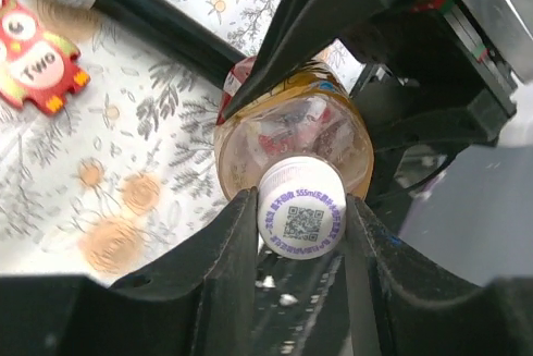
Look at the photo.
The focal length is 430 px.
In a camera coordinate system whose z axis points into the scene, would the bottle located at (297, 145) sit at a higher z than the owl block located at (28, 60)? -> No
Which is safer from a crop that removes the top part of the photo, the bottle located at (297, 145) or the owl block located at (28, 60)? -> The bottle
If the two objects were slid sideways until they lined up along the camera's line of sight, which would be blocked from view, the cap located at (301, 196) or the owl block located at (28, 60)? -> The owl block
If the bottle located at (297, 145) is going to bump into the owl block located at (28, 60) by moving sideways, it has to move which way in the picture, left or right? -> Left
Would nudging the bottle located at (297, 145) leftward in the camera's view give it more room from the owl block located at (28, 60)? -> No
